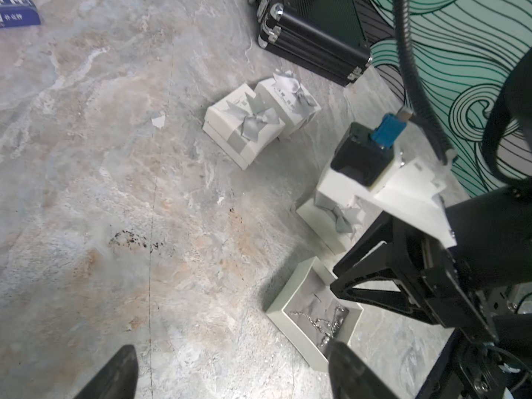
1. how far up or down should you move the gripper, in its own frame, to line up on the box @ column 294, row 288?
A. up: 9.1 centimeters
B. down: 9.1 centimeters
B
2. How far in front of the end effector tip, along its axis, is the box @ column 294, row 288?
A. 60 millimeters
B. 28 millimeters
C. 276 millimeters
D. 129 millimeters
D
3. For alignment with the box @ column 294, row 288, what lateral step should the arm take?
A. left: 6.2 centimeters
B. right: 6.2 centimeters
B
